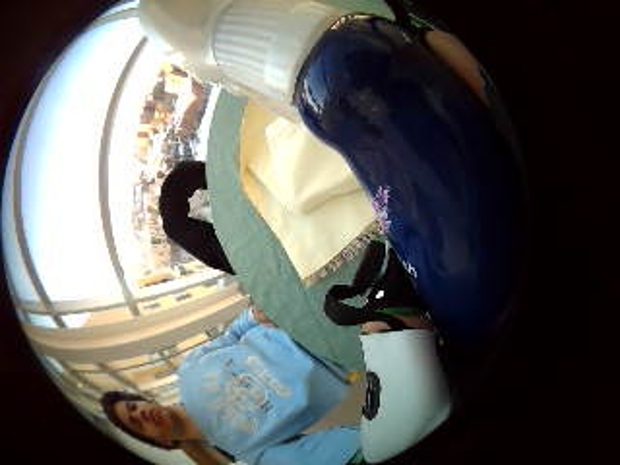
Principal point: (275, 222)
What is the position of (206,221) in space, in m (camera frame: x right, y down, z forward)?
(-0.334, -0.003, 0.691)

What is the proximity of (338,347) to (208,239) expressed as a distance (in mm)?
661

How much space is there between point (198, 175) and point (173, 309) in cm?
139.2

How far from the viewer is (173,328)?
1008 mm

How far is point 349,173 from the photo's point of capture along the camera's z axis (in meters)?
0.152

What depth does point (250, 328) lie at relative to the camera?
0.468 meters

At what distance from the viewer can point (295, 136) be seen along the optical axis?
0.171 meters

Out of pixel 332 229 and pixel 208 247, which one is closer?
pixel 332 229

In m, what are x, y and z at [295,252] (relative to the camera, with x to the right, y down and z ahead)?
(0.033, 0.049, 0.239)

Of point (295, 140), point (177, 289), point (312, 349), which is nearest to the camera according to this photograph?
point (295, 140)

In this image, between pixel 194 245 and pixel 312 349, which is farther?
pixel 194 245

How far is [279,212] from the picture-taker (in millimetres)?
258

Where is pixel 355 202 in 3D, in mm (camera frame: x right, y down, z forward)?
(101, -25, 174)

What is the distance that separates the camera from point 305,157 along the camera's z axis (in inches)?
6.81

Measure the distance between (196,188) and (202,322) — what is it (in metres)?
1.330

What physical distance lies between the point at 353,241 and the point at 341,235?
1.7 centimetres

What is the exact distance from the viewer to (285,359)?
288mm

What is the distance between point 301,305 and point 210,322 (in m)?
1.536

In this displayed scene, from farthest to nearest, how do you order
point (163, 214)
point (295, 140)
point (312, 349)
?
point (163, 214)
point (312, 349)
point (295, 140)

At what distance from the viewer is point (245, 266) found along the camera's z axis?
36.0 centimetres

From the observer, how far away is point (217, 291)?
1556mm

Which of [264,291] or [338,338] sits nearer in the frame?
[338,338]
